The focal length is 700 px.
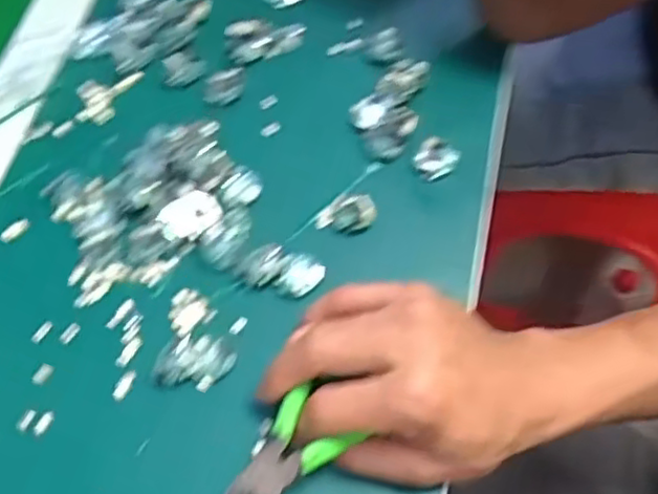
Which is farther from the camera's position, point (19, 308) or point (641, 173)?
point (641, 173)

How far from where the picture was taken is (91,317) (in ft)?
1.282

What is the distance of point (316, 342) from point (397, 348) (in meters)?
0.038

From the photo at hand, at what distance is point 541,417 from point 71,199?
294 mm

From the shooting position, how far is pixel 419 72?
1.545 feet

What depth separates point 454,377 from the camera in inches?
12.65

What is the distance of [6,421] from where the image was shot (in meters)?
0.359

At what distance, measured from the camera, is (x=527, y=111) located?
69.0 cm

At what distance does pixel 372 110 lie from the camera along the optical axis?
1.524 feet

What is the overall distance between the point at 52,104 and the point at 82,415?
8.45 inches

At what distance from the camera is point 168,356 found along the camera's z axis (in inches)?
14.80

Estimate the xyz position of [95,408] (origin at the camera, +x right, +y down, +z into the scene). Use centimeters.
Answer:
(-12.6, 8.7, 36.4)

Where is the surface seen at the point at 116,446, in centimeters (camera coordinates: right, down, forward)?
(-11.2, 10.5, 35.7)

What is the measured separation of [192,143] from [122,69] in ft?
0.300

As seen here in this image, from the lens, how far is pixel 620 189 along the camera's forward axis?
2.436ft

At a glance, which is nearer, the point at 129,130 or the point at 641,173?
the point at 129,130

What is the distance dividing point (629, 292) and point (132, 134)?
0.763 m

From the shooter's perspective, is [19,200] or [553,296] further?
[553,296]

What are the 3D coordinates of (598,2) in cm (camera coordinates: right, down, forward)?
(15.7, -14.3, 43.9)

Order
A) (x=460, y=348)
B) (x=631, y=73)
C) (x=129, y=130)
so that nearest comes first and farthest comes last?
(x=460, y=348), (x=129, y=130), (x=631, y=73)

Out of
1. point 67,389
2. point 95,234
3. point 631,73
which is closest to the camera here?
point 67,389

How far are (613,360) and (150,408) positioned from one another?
24.0 cm

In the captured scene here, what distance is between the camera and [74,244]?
0.408 m
